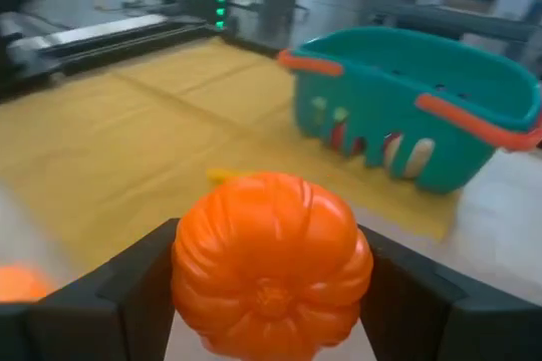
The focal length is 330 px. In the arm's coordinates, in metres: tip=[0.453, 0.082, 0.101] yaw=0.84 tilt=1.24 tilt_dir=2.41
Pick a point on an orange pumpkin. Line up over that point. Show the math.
Orange pumpkin: pixel (268, 266)
Going straight down, the gripper lands at: (269, 233)
Error right in the picture ≈ -0.003 m
Error up in the picture ≈ -0.027 m
Picture right, in the arm's axes = (cos(yaw), sin(yaw)) = (cos(0.84), sin(0.84)) = (0.667, 0.745)
Picture up, in the arm's axes = (-sin(yaw), cos(yaw)) = (-0.745, 0.667)
Move = error right × picture right + error up × picture up = -0.003 × (0.667, 0.745) + (-0.027) × (-0.745, 0.667) = (0.018, -0.020) m
Goal = tip + move = (0.453, 0.082) + (0.018, -0.020) = (0.471, 0.062) m
Length of the move = √(0.018² + (-0.020)²) = 0.027 m
Lined up before the move (within 0.02 m)? 0.027 ≥ 0.02, so no
